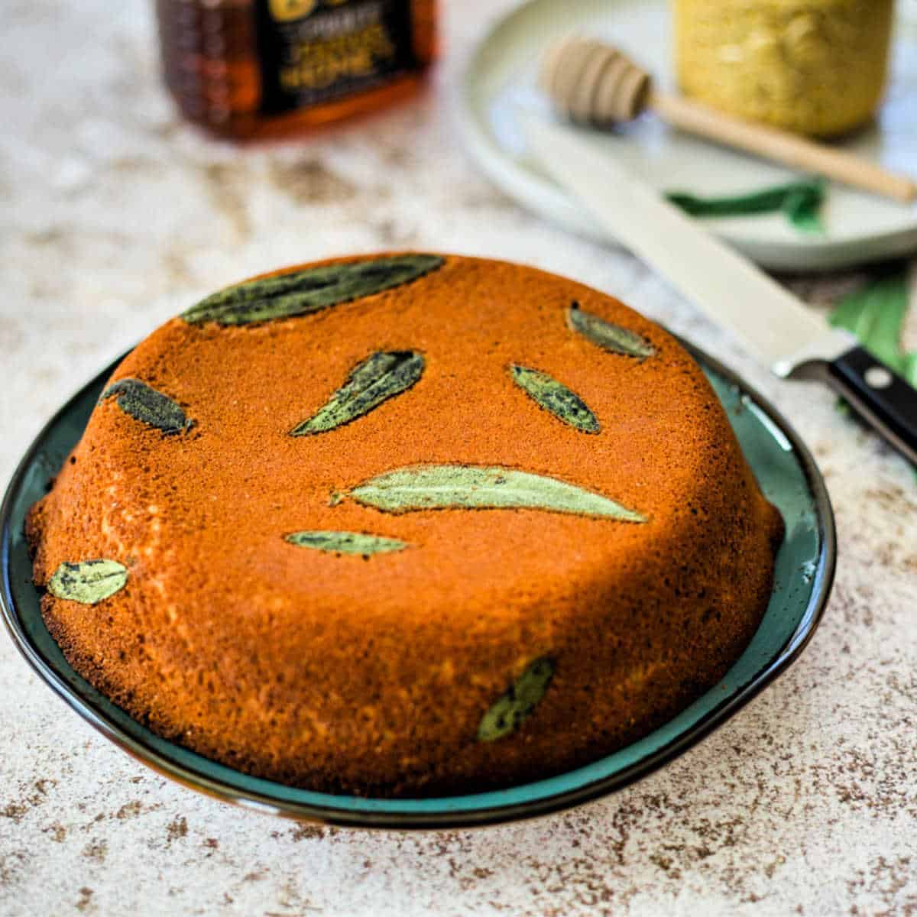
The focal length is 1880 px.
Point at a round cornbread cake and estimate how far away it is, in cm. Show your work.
Location: (406, 529)
Endpoints: (32, 535), (780, 523)
Span in the image = sqrt((780 - 32)^2 + (535 - 523)^2) = 748 px
Actual span: about 22.0 cm
Depth = focal length * actual span / span in the image = 1880 * 22.0 / 748 = 55.3 cm
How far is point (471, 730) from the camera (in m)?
0.522
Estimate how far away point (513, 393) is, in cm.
59.3
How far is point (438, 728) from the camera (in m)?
0.522
